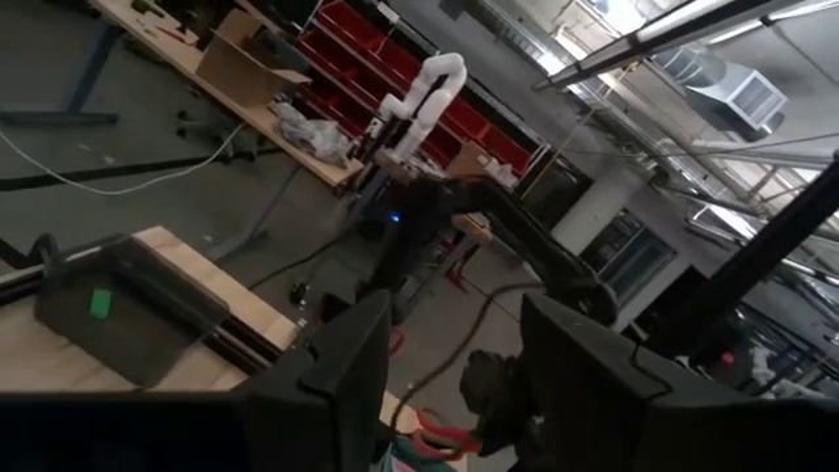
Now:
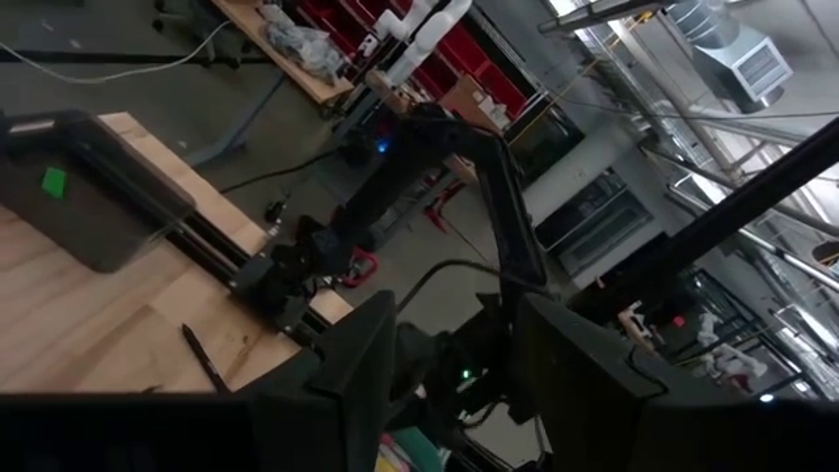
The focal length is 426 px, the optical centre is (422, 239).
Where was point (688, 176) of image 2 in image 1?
[706, 208]
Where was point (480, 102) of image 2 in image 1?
[486, 165]
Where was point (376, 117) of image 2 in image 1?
[388, 192]
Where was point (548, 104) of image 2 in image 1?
[553, 155]
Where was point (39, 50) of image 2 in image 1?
[80, 170]
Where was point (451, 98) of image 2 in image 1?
[457, 165]
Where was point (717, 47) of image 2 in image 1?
[708, 85]
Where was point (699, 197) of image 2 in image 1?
[721, 227]
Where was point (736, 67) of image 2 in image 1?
[730, 100]
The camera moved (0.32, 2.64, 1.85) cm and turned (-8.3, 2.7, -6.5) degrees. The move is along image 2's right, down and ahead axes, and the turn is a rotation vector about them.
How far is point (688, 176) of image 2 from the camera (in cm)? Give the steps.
Same point in image 1: (706, 208)
Lens distortion: small
Without the rotation = (706, 208) rotated by (8.3, -2.7, 6.5) degrees = (687, 178)
Shift in y = 178 − 176 = 2 px, too small to triangulate
Depth by eye ≈ 484.8 cm
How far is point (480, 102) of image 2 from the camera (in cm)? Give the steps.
Same point in image 1: (486, 165)
Lens distortion: small
Without the rotation = (486, 165) rotated by (8.3, -2.7, 6.5) degrees = (479, 107)
Shift in y = 107 − 102 = 5 px, too small to triangulate
Depth by eye ≈ 278.1 cm
